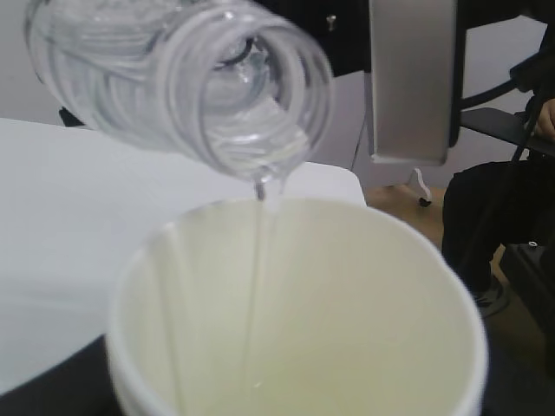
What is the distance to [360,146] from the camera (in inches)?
68.82
